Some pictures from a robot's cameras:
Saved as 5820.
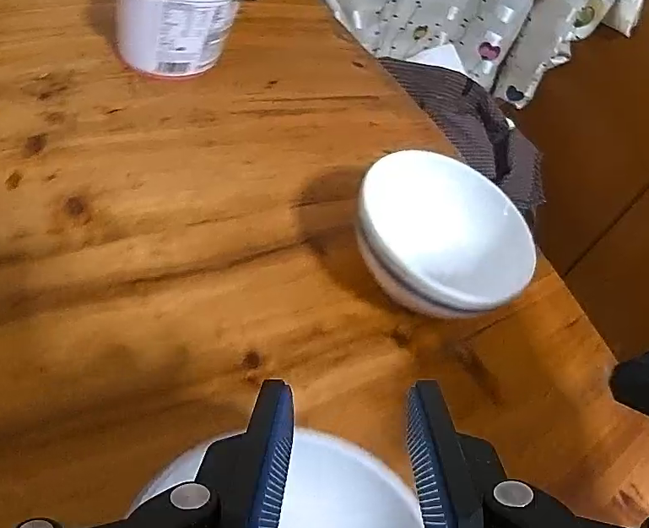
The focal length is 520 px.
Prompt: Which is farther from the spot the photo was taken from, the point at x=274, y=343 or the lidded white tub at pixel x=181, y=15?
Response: the lidded white tub at pixel x=181, y=15

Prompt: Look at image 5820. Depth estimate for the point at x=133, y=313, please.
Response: 10.1 inches

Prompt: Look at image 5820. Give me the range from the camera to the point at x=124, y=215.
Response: 11.5 inches

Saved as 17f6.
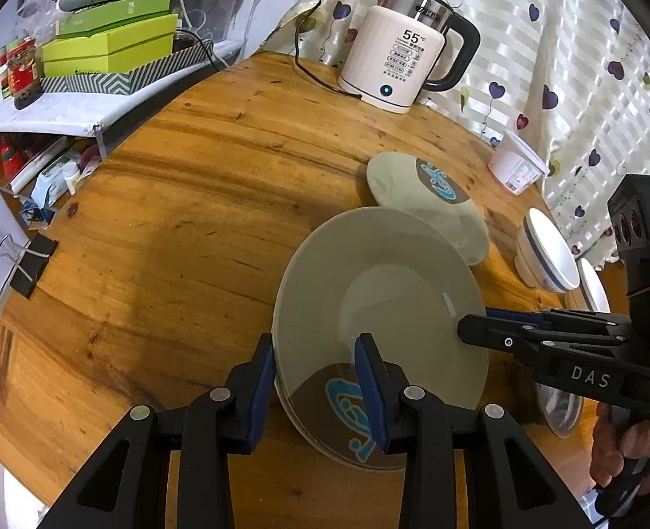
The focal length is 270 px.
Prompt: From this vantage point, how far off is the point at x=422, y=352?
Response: 5.9 inches

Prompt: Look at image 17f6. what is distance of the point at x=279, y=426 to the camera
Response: 5.0 inches

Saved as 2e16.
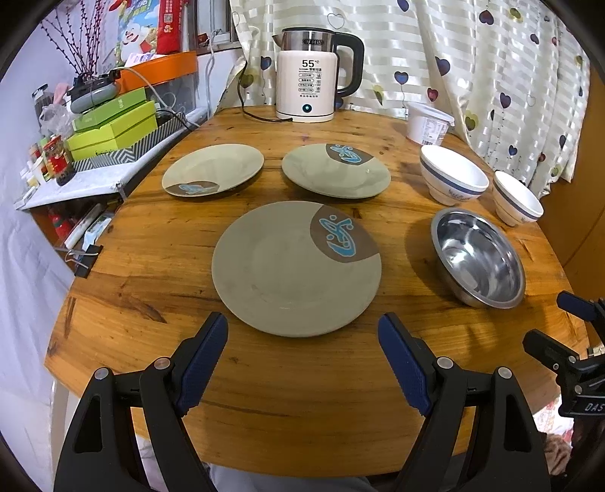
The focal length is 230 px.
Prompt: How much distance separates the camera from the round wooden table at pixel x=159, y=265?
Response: 8.2 inches

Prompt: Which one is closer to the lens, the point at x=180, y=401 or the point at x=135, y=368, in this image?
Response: the point at x=180, y=401

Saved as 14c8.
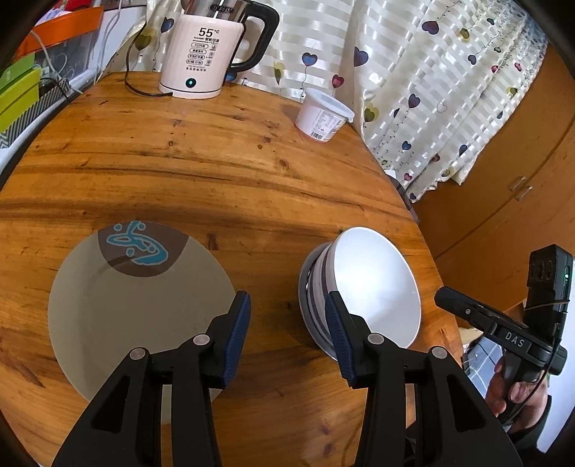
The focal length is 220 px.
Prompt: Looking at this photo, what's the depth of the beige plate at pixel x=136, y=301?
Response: 5.1 inches

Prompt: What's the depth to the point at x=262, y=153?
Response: 12.8 inches

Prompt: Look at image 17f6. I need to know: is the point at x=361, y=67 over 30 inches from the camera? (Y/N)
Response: N

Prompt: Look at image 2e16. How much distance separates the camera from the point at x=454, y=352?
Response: 6.1 inches

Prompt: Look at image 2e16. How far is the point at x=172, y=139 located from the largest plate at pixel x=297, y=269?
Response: 20.2 inches

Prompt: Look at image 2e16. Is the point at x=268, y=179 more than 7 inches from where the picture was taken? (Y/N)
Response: Y

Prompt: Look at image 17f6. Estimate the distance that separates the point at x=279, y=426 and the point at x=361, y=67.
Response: 19.0 inches

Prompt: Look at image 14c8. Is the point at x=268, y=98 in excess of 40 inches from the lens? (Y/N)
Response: N

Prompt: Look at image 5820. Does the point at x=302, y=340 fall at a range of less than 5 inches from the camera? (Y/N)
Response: N

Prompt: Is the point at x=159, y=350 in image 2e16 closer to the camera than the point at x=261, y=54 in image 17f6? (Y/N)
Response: Y

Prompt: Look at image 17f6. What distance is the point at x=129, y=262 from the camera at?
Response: 5.7 inches

